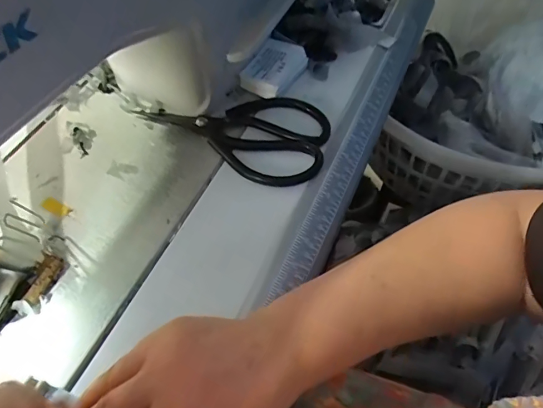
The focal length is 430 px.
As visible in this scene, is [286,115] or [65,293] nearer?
[65,293]

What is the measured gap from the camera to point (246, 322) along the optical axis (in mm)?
271

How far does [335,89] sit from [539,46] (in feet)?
1.27

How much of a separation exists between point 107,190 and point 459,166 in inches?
18.48

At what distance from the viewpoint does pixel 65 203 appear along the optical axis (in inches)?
14.60

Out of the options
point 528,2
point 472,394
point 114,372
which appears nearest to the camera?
point 114,372

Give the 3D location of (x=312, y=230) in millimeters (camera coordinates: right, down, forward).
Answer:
(35, 22, 368)

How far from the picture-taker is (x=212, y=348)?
0.835 ft

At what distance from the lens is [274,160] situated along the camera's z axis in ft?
1.31

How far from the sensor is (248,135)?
0.41 m

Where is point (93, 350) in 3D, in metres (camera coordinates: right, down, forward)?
(-0.125, 0.102, 0.304)

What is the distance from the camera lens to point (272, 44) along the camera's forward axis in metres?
0.46

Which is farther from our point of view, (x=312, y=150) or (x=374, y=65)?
(x=374, y=65)

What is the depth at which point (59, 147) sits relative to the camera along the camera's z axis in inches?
15.93

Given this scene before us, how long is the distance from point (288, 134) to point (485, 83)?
0.42 meters

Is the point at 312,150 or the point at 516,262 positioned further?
the point at 312,150

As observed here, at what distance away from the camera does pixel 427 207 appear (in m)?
0.76

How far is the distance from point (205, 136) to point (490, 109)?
48.3cm

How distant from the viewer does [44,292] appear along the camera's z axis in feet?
1.06

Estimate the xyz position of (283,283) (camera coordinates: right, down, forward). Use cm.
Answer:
(0.9, 6.2, 33.6)

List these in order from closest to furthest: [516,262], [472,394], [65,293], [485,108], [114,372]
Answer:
[114,372], [516,262], [65,293], [472,394], [485,108]

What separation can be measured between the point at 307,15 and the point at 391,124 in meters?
0.20

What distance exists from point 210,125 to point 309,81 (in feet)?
0.38
